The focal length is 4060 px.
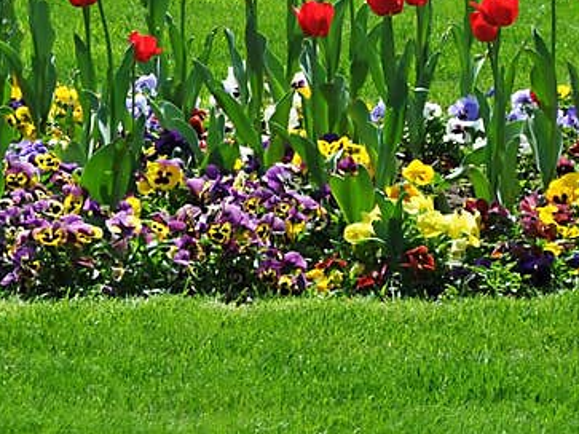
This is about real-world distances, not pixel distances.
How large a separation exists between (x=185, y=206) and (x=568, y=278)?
1.25 metres

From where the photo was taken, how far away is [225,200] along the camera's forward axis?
13.2m

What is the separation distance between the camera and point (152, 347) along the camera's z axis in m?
11.8

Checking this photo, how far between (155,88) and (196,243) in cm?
190

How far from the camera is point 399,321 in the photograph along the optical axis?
12.2 m

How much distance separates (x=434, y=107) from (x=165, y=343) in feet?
11.4

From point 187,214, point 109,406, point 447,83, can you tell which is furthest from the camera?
point 447,83

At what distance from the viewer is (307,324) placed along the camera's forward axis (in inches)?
478

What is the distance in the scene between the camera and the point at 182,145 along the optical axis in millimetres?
14182

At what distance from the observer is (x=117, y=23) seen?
2035 cm

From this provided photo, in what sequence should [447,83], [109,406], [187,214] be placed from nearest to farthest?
[109,406] → [187,214] → [447,83]

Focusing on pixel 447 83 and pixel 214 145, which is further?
pixel 447 83

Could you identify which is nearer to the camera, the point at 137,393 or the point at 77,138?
the point at 137,393

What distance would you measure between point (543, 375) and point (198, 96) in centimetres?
385

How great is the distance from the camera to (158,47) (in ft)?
46.8

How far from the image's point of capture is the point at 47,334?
1189cm

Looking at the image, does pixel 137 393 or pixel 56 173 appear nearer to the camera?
pixel 137 393

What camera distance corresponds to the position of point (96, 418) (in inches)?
426

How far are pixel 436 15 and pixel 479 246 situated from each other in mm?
8317

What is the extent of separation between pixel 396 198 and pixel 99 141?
118 cm

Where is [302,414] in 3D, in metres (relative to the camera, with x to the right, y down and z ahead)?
(0.03, 0.53, 10.96)

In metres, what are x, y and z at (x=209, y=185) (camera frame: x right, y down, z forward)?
(-0.26, -0.10, 13.35)

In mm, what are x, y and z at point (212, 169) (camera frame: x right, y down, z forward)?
(-256, -157, 13594)
